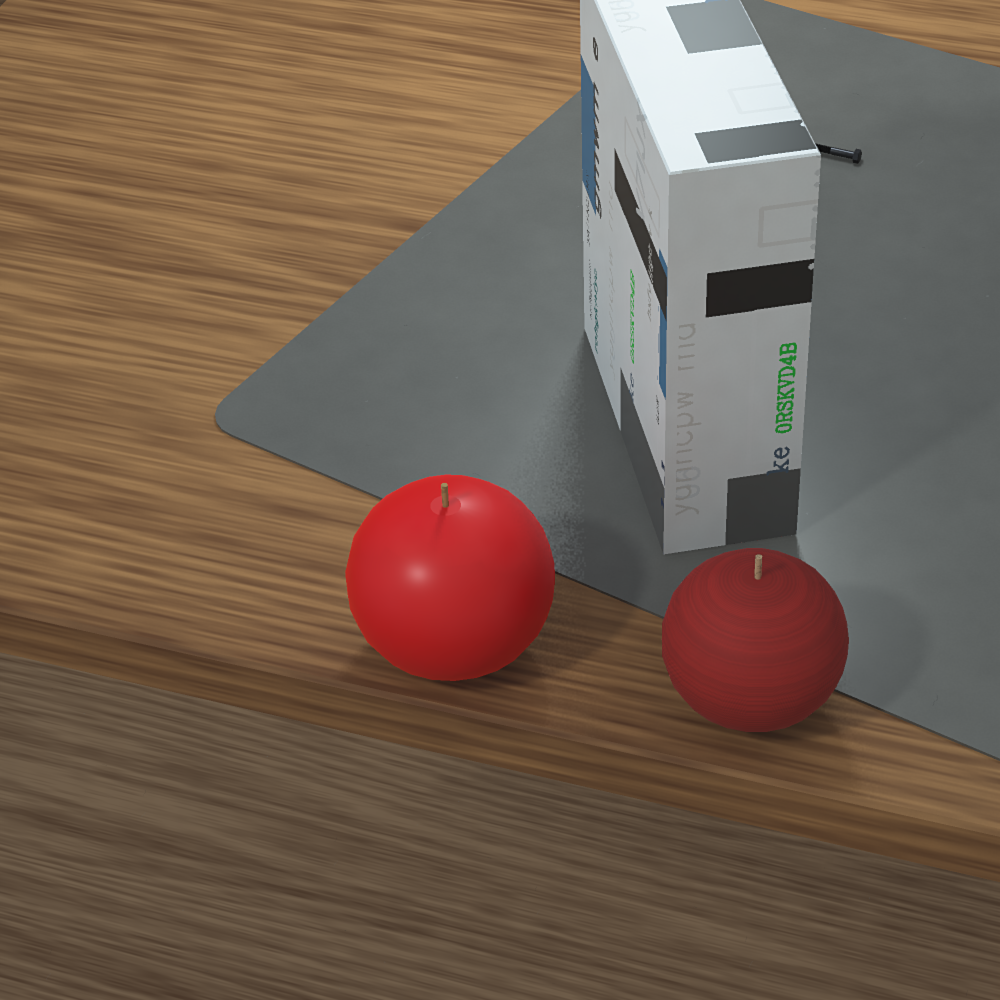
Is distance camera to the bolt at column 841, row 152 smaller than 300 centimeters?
yep
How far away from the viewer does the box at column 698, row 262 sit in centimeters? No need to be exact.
about 88 centimeters
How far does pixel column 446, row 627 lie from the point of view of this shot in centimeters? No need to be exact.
about 88 centimeters
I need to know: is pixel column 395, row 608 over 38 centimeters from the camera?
yep
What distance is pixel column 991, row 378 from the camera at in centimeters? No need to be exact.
about 105 centimeters
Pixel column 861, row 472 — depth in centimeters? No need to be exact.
about 101 centimeters
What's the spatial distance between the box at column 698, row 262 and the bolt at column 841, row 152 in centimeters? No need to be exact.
about 33 centimeters
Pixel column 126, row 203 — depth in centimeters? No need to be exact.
about 118 centimeters
